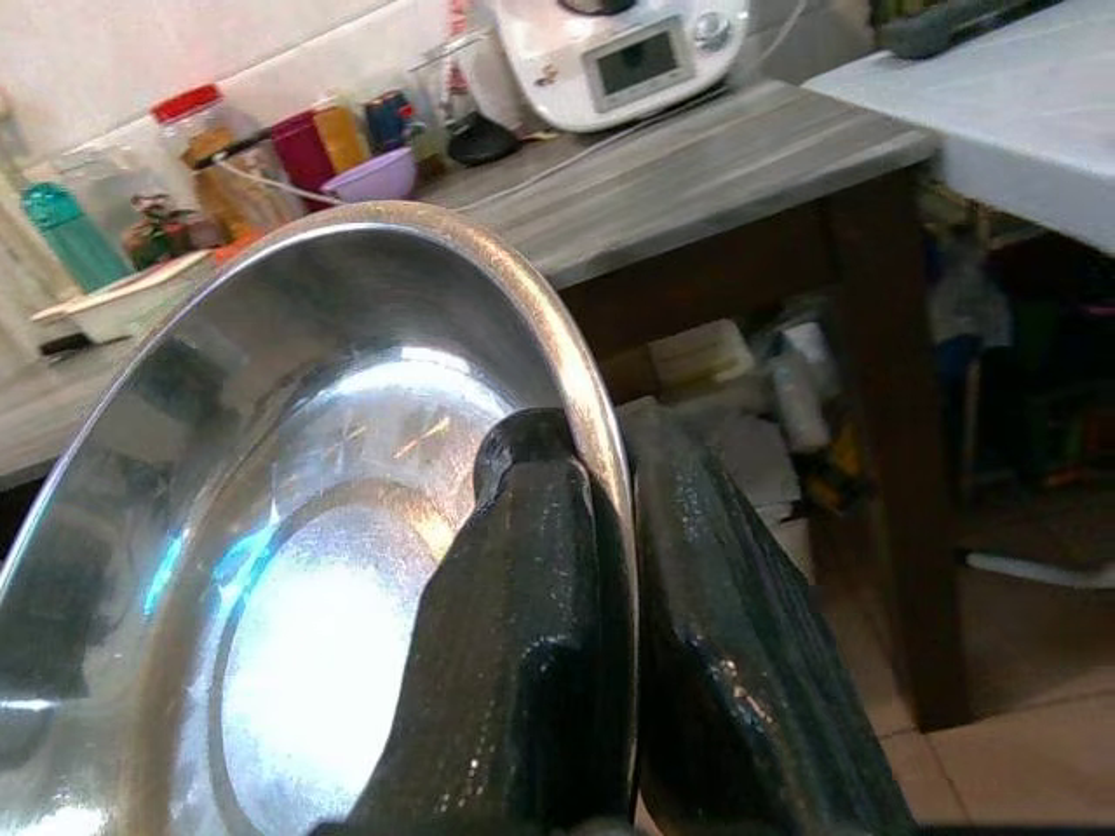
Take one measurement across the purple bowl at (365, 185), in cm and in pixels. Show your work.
Real size ≈ 11.6 cm
Opposite edges: (334, 196), (415, 169)
Size in the image = √((415 - 334)² + (196 - 169)²) = 85 px
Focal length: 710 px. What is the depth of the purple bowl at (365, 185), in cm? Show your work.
Depth = focal length · real size / size in the image = 710 · 11.6 / 85 = 96.9 cm
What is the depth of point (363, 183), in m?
0.951
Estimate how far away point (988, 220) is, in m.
0.844
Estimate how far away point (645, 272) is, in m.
0.522
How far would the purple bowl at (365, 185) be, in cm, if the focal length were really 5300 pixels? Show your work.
Depth = focal length · real size / size in the image = 5300 · 11.6 / 85 = 723.3 cm
